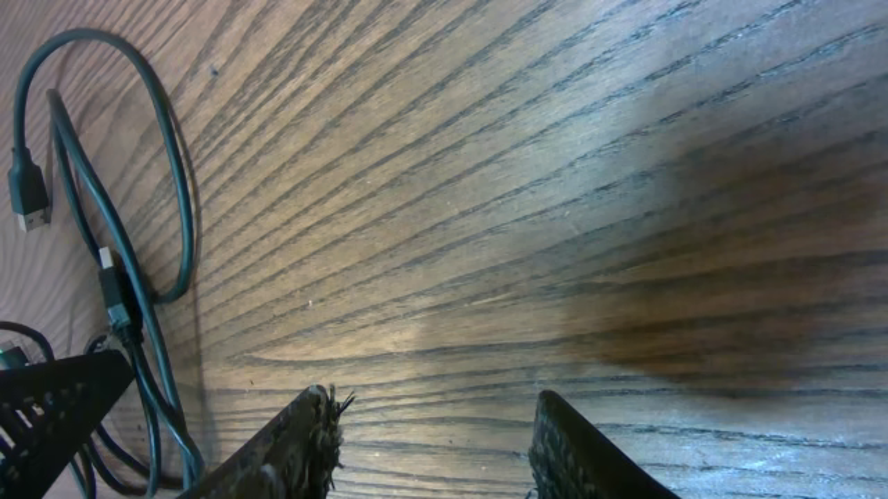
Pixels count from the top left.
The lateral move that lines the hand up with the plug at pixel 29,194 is 8.6 inches to the left.
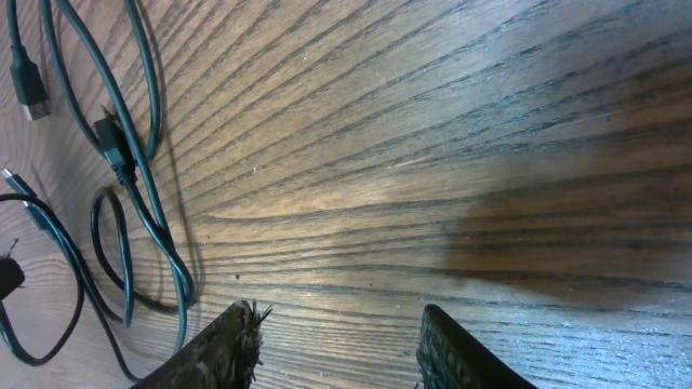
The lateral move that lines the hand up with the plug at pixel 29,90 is 8.0 inches to the left.
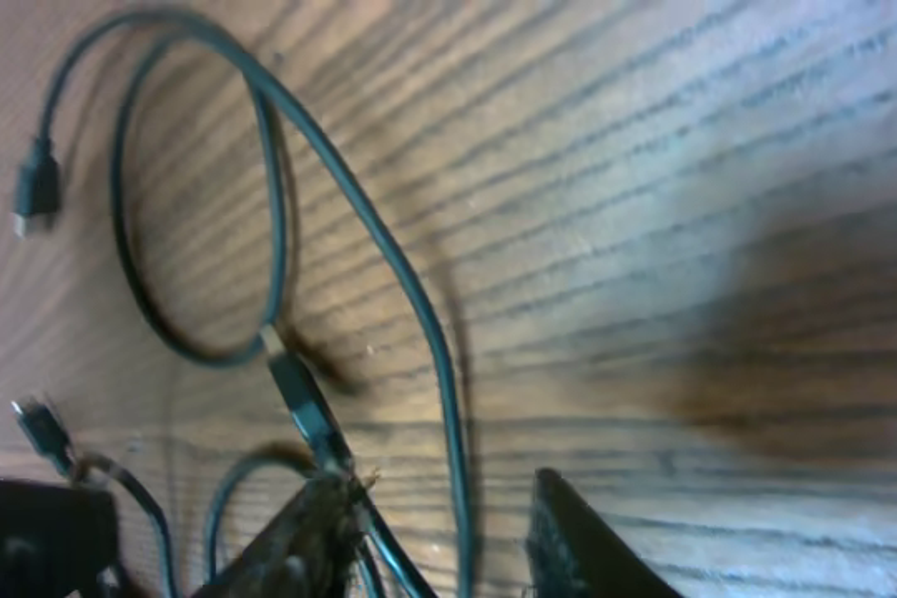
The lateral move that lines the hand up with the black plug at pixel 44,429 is 7.7 inches to the left.
